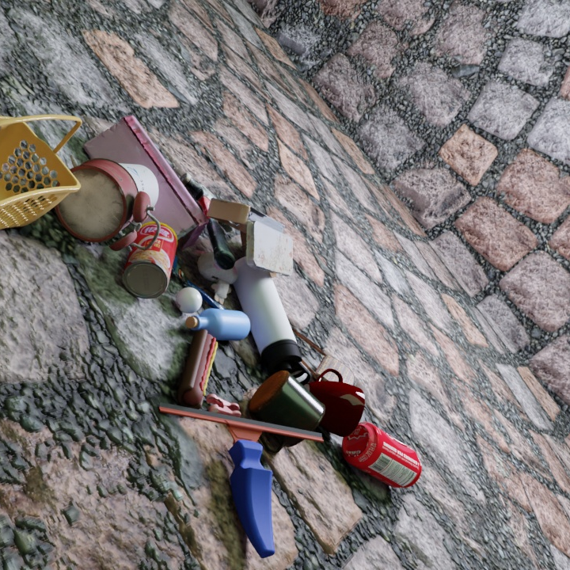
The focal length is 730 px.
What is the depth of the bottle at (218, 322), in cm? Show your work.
Endpoints: (185, 321), (250, 328)
Physical size: about 10.0 cm
Size in pixels = sqrt((250 - 185)^2 + (328 - 321)^2) = 65 px
Distance = focal length * physical size / size in pixels = 730 * 10.0 / 65 = 112.3 cm
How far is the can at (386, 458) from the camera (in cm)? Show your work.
Endpoints: (344, 436), (416, 482)
Physical size: about 14.2 cm
Size in pixels = sqrt((416 - 344)^2 + (482 - 436)^2) = 85 px
Distance = focal length * physical size / size in pixels = 730 * 14.2 / 85 = 122.0 cm
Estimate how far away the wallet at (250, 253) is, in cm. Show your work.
Endpoints: (247, 227), (273, 277)
Physical size: about 10.9 cm
Size in pixels = sqrt((273 - 247)^2 + (277 - 227)^2) = 56 px
Distance = focal length * physical size / size in pixels = 730 * 10.9 / 56 = 142.1 cm
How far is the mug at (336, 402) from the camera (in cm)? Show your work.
Endpoints: (336, 370), (336, 435)
Physical size: about 10.8 cm
Size in pixels = 435 - 370 = 65 px
Distance = focal length * physical size / size in pixels = 730 * 10.8 / 65 = 121.3 cm
